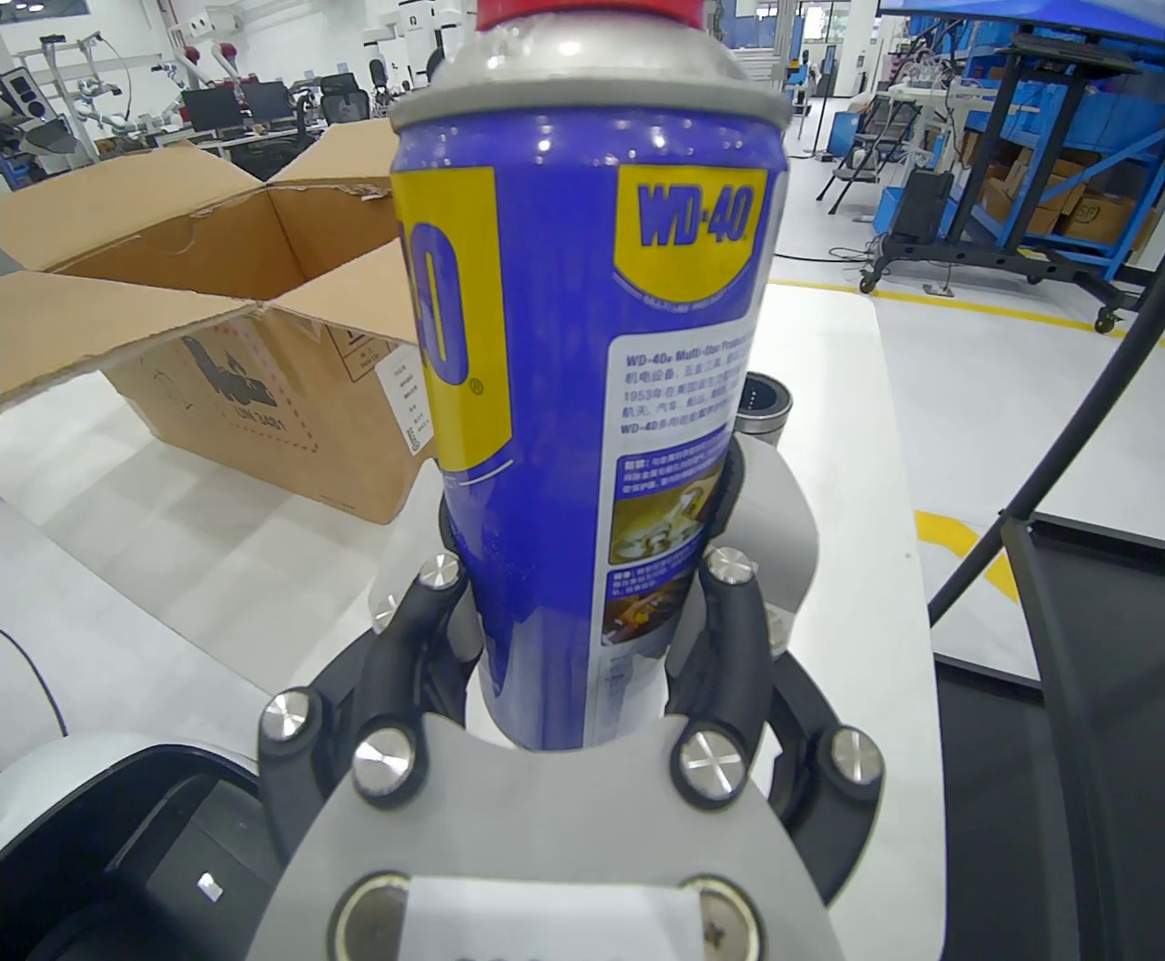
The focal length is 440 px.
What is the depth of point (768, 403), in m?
0.27
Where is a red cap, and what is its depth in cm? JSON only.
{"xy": [487, 21], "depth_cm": 5.8}
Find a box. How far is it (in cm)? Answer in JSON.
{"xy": [248, 315], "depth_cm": 19.4}
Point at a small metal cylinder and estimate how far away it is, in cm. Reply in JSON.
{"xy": [766, 401], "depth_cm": 27.1}
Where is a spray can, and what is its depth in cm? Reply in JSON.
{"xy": [588, 175], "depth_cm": 5.0}
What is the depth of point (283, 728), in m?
0.07
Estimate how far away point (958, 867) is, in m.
0.52
